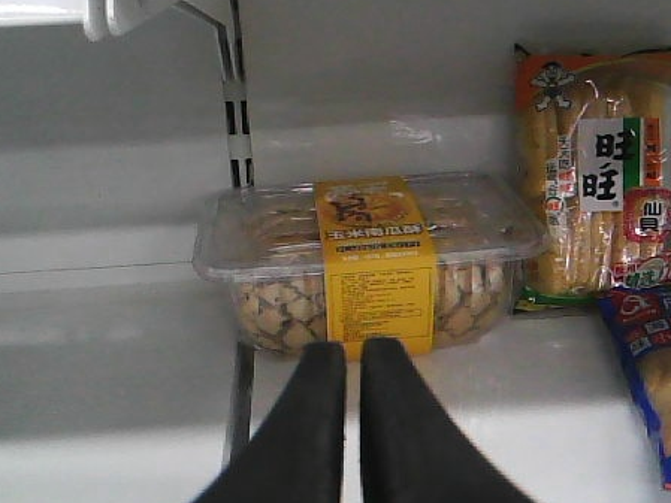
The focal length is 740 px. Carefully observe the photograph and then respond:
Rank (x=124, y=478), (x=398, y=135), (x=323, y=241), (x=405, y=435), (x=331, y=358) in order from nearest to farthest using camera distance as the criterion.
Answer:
(x=405, y=435), (x=331, y=358), (x=124, y=478), (x=323, y=241), (x=398, y=135)

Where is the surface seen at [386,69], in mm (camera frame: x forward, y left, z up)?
(570, -40, 143)

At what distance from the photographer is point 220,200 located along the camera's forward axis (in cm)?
58.7

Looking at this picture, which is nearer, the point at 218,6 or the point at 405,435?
the point at 405,435

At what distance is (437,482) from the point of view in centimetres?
7.7

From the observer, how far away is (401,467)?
0.08m

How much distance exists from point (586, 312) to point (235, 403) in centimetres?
26.6

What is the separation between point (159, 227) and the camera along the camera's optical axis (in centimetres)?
62.2

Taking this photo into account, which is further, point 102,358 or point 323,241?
point 102,358

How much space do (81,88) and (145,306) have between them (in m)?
0.18

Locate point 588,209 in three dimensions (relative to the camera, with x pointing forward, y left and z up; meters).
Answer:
(0.546, -0.188, 0.031)

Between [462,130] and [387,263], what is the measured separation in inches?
7.02

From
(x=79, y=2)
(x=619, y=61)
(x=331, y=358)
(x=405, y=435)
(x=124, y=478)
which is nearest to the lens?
(x=405, y=435)

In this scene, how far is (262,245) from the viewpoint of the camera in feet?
1.64

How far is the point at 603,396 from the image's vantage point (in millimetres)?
465

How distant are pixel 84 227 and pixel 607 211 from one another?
1.370 feet

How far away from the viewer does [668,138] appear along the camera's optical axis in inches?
21.69

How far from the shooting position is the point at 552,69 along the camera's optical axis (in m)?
0.55

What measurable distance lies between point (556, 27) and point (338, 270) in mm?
268

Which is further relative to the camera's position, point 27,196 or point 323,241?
point 27,196

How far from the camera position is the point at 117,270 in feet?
2.08

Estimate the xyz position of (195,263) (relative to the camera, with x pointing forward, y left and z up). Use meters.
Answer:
(0.486, 0.092, -0.008)

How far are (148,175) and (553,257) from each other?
1.071 ft
